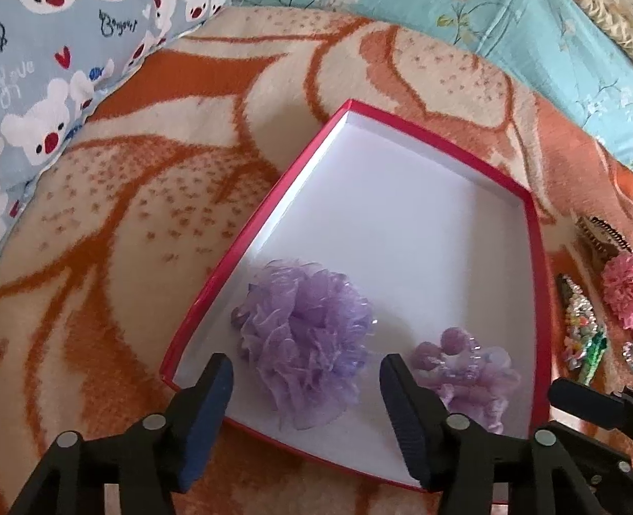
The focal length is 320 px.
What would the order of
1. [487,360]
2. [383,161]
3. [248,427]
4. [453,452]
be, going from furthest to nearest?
[383,161]
[487,360]
[248,427]
[453,452]

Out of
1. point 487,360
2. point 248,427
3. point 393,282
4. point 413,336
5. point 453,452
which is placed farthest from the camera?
point 393,282

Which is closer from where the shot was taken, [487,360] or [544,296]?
[487,360]

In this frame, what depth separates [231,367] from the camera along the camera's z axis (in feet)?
0.357

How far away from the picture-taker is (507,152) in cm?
35.2

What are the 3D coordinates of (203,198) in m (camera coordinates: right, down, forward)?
(-0.077, -0.041, 0.206)

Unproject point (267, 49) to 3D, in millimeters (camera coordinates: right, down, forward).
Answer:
(-59, -261, 331)

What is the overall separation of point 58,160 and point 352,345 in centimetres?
28.4

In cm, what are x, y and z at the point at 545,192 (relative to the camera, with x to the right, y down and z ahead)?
(31.5, -9.5, 34.6)

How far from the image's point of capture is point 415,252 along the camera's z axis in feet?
0.717

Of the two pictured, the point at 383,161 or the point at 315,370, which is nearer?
the point at 315,370

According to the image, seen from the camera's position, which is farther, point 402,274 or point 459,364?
point 402,274

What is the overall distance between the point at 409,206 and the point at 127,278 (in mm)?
210

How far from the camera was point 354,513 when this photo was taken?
0.376ft

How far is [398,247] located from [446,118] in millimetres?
231

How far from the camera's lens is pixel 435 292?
20.3 cm

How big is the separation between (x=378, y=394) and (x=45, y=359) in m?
0.186

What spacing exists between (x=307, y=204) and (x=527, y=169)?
0.342 m

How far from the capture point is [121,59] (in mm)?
225

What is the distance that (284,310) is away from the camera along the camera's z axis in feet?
0.460

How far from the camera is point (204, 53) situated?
31.7 cm

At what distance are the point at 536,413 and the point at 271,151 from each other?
27.5cm

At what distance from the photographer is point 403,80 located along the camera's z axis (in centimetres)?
35.6
